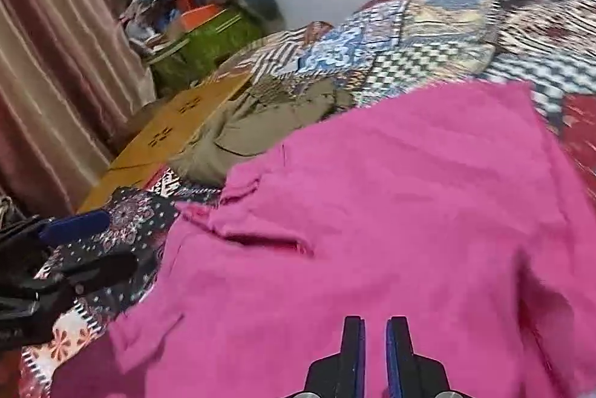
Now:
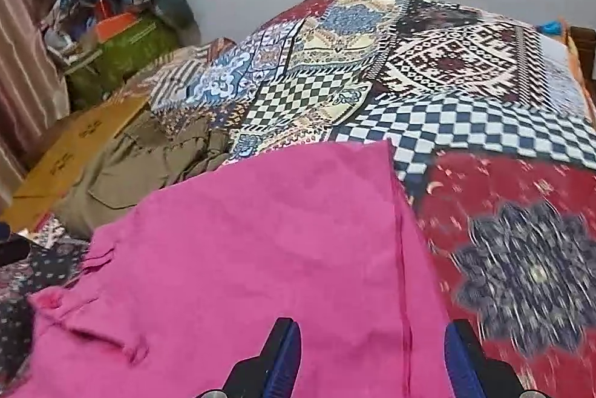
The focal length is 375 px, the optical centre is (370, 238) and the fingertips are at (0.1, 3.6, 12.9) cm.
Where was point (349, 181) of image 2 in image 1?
[500, 111]
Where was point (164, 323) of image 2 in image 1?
[334, 226]
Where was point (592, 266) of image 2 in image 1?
out of view
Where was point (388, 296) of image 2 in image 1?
[548, 199]
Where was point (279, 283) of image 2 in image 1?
[446, 190]
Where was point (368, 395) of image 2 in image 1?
[547, 274]
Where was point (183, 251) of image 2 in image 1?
[343, 172]
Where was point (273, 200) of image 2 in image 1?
[430, 127]
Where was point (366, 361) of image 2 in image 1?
[543, 246]
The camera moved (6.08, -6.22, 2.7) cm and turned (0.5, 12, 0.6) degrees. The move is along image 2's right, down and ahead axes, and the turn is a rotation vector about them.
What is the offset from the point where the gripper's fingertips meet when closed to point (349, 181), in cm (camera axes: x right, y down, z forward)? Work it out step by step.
Match in image 1: (500, 111)
Lens distortion: too large to triangulate
Depth by eye ≈ 27.5 cm
Right of the camera = (x - centre x) * depth / focal length = (349 - 370) * 27.5 / 375 = -1.5 cm
Down from the camera = (y - centre y) * depth / focal length = (181 - 238) * 27.5 / 375 = -4.2 cm
From the fingertips = (right, down, depth) - fingertips = (-1.5, -4.2, 27.5) - (0.1, 3.6, 12.9) = (-1.6, -7.8, 14.6) cm
Is that point where the fingertips would close? no
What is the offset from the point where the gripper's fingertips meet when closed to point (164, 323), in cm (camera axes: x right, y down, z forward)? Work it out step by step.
Match in image 1: (334, 226)
Lens distortion: too large to triangulate
Depth by eye ≈ 21.5 cm
Right of the camera ≈ -13.5 cm
Down from the camera ≈ 5.6 cm
From the fingertips = (right, down, depth) - fingertips = (-13.5, 5.6, 21.5) - (0.1, 3.6, 12.9) = (-13.6, 2.0, 8.6) cm
Is that point where the fingertips would close? no
